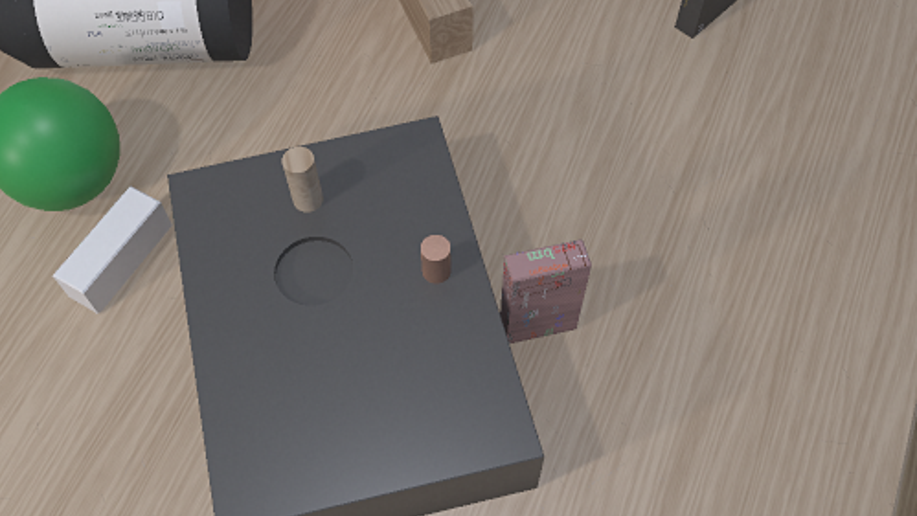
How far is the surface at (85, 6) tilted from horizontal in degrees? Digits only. 48
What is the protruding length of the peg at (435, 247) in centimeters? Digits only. 1.9
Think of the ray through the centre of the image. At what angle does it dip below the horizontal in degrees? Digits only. 60
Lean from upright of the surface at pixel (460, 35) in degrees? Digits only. 0
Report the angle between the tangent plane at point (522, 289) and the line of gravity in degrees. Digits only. 1
